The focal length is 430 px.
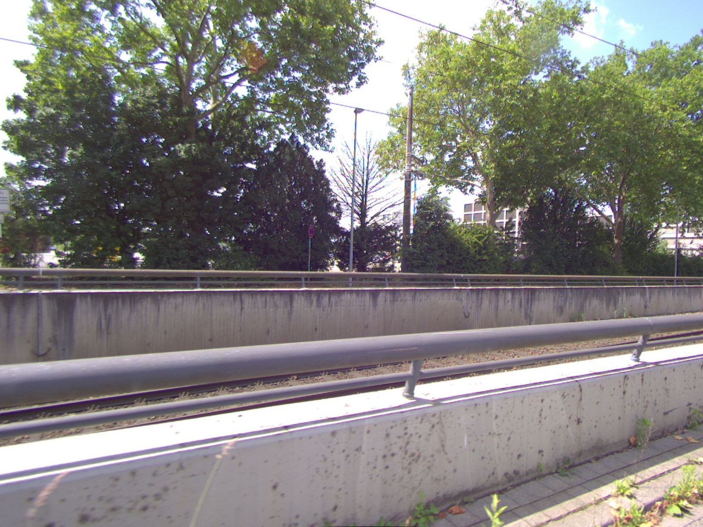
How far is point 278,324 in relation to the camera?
10.2 meters

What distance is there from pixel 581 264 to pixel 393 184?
730 inches

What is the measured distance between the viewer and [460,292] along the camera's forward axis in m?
12.7

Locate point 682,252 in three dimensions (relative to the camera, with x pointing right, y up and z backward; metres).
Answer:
(32.11, 1.02, -40.29)

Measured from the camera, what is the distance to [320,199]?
22.4 meters

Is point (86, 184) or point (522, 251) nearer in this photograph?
point (86, 184)

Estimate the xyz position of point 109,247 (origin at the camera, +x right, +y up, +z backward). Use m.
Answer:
(-9.90, 0.62, -18.35)

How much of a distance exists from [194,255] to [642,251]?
119ft

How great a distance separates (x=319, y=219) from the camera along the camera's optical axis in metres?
22.2

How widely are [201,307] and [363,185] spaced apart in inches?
618

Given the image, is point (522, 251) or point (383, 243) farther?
point (522, 251)

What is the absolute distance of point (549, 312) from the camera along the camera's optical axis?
48.4 feet

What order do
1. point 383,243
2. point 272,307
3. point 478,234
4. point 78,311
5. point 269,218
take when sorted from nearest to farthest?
point 78,311 < point 272,307 < point 269,218 < point 383,243 < point 478,234

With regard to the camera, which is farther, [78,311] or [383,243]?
[383,243]

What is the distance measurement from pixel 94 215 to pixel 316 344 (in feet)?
39.7

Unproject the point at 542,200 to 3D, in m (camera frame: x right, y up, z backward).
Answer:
(14.81, 4.68, -32.78)

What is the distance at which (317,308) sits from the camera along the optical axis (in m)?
10.6

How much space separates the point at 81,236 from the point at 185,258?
381cm

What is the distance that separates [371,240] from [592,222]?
18.7 metres

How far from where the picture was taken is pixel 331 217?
2221cm

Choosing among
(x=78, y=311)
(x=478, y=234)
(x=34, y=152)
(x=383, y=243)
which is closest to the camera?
(x=78, y=311)

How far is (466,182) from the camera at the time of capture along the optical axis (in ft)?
113

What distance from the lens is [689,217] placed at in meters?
41.4
